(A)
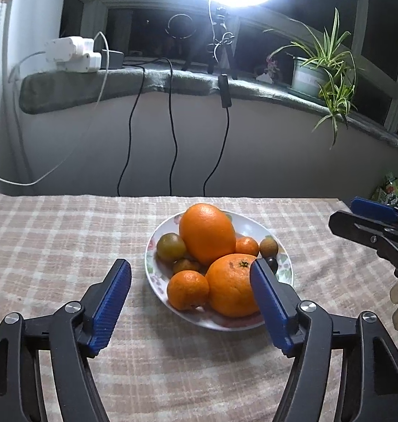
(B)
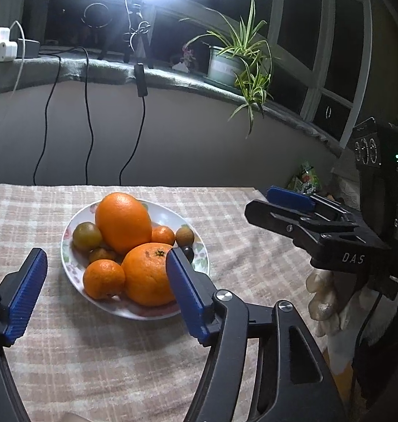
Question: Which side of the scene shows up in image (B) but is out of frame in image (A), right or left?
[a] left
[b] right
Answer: [b] right

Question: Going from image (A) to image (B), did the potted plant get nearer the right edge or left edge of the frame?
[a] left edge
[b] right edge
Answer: [a] left edge

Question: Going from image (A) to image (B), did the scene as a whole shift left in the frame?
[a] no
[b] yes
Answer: [b] yes

